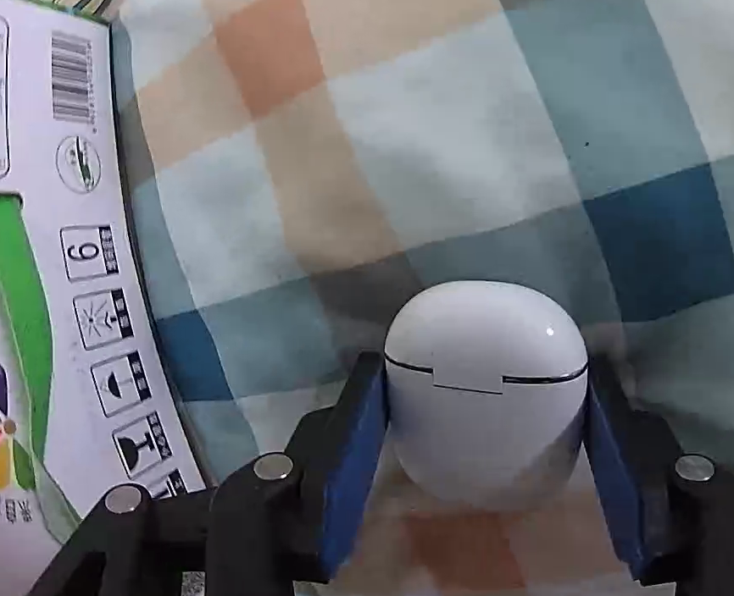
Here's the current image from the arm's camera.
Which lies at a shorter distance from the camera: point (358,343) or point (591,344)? Point (591,344)
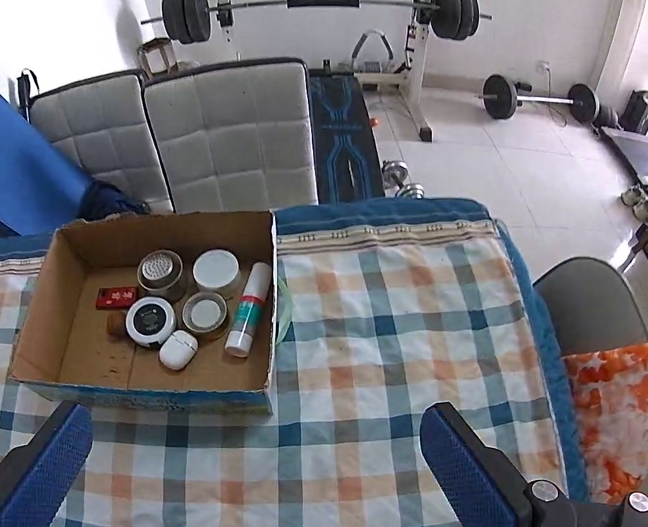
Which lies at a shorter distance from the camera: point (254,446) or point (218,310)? Point (254,446)
